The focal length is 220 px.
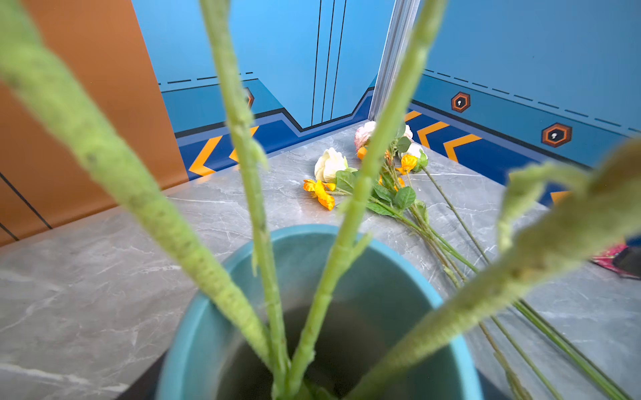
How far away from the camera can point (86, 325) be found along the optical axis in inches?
9.46

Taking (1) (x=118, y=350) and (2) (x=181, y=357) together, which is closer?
(2) (x=181, y=357)

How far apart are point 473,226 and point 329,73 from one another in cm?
44.1

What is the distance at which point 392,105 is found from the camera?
4.7 cm

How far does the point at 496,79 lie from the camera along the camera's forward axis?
19.97 inches

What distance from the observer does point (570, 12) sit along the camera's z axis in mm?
403

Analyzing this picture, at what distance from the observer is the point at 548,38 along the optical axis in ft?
1.416

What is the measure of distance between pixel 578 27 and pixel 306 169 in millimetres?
546

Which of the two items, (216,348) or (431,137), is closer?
(216,348)

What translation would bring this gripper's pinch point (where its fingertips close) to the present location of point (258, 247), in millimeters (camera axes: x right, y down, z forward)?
(-14, -38, -32)

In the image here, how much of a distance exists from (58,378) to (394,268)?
32.5 centimetres

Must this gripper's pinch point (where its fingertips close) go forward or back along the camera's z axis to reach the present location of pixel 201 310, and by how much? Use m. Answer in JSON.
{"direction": "back", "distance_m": 0.037}

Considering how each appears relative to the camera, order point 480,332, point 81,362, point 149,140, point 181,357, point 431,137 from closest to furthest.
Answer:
point 181,357 → point 81,362 → point 480,332 → point 149,140 → point 431,137

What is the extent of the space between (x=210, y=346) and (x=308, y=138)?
590 millimetres

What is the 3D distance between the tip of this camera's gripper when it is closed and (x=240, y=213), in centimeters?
30.5

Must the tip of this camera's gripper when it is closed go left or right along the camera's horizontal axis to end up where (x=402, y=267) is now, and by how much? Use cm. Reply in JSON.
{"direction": "right", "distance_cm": 2.8}

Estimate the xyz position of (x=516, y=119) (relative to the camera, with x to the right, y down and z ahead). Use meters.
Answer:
(0.458, -0.160, 0.502)

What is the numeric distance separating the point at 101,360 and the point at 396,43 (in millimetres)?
805

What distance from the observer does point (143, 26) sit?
0.301 metres

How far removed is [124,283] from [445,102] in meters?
0.748

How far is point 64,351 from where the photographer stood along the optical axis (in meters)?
0.223

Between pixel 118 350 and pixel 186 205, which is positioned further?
pixel 186 205

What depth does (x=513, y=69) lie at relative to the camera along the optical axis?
480 mm

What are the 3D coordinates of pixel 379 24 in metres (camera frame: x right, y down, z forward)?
(0.174, -0.414, 0.578)

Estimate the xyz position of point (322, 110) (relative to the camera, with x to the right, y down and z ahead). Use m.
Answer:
(0.028, -0.213, 0.601)

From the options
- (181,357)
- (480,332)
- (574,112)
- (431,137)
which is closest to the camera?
(181,357)

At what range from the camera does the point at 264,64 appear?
1.432 ft
